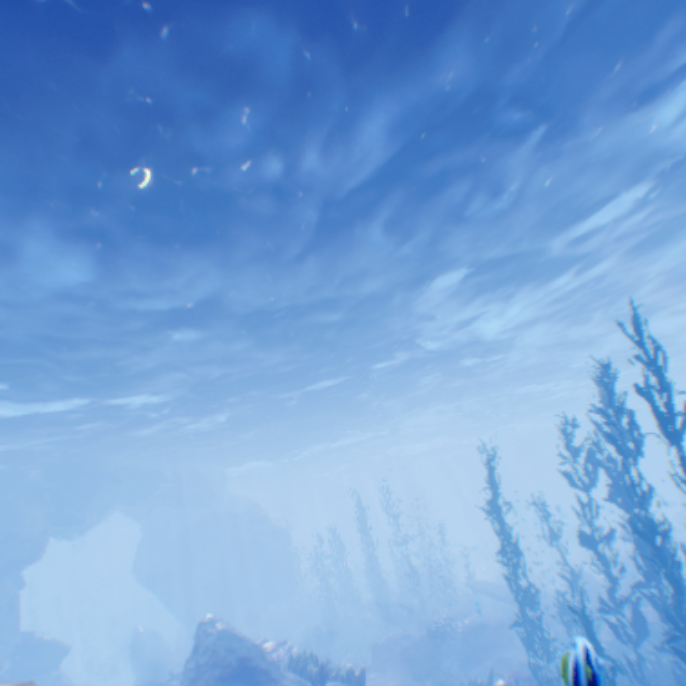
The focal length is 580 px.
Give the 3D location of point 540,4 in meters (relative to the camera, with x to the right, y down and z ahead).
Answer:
(2.84, -4.84, 9.10)

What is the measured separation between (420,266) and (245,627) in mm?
26682

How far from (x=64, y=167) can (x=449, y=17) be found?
6348 mm

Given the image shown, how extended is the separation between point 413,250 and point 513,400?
1217 inches

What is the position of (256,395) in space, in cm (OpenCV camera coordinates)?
(-388, 244, 2527)

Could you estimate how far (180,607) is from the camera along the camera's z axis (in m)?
36.5

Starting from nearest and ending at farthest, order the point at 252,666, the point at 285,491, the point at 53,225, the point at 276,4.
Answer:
the point at 276,4 < the point at 53,225 < the point at 252,666 < the point at 285,491

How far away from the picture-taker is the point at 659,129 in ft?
43.0

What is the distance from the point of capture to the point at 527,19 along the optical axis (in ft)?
30.5

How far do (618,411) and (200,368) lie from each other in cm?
1357

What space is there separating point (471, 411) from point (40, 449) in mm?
29943

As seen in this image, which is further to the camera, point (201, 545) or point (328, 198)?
point (201, 545)

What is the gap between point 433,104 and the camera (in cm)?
1050

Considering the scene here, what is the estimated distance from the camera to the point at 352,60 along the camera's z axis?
914 cm

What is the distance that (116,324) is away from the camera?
50.6ft

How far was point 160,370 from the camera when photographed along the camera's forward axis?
63.7 ft

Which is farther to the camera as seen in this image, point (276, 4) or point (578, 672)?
point (276, 4)

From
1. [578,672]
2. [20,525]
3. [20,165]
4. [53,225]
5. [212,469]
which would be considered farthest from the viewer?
[212,469]

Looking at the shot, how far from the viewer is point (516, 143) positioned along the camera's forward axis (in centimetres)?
1226

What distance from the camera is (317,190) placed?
12.0m

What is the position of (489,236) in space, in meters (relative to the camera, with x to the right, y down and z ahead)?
(3.87, -2.73, 15.96)

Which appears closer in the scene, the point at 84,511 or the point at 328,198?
the point at 328,198

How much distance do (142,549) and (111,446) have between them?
13289 mm
